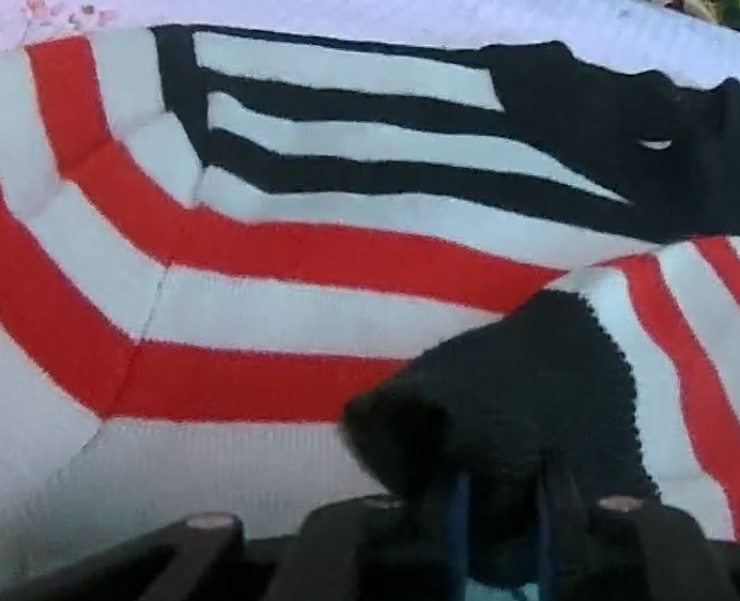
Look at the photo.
1. What's the depth of pixel column 19, row 317 in this frame? In mm, please.
About 162 mm
2. What's the depth of pixel column 410, row 116 in this frame? In mm, please.
About 245 mm
3. What's the depth of pixel column 337, row 292 in this frame? In mm, please.
About 190 mm
4. What's the depth of pixel column 33, row 99 in this frame? In mm, please.
About 209 mm
5. What's the depth of pixel column 519, row 67 in this frame? In mm, please.
About 284 mm
6. What's the depth of pixel column 357, row 292 in this frame? In mm, please.
About 192 mm
7. What's the distance to pixel column 606, row 235 from the camera position? In mm, please.
About 232 mm
8. If I drew a straight line from pixel column 337, row 292 to pixel column 19, row 317, how long would it be? In mm, please.
About 75 mm
